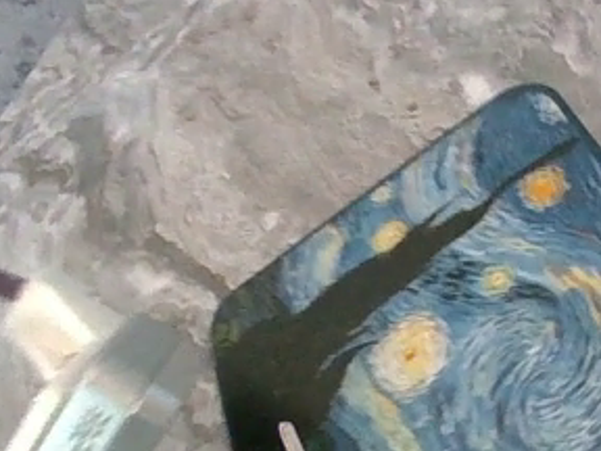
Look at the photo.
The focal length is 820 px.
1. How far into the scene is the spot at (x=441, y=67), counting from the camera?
Maybe 0.376 meters.
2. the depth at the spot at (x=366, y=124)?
0.387 meters from the camera.
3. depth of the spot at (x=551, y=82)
Roughly 0.330 meters.
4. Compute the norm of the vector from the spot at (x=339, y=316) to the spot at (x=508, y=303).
It's about 0.052 meters.
